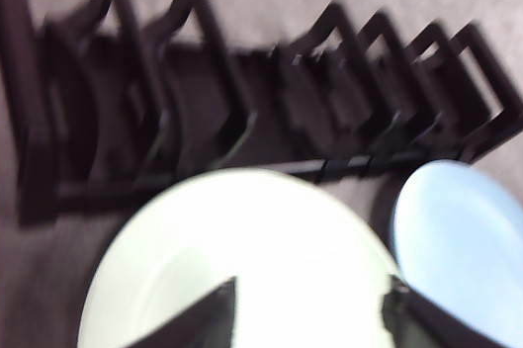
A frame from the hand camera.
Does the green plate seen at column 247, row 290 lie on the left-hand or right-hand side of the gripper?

Left

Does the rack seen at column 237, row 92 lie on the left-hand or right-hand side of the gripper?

Left

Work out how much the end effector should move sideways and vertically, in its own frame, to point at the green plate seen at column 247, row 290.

4.0 centimeters to the left, 7.7 centimeters down

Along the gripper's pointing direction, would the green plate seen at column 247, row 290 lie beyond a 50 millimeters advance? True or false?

True

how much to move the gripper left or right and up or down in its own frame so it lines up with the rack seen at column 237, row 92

4.0 centimeters to the left, 4.2 centimeters up

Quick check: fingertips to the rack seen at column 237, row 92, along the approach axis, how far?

About 12.8 centimeters

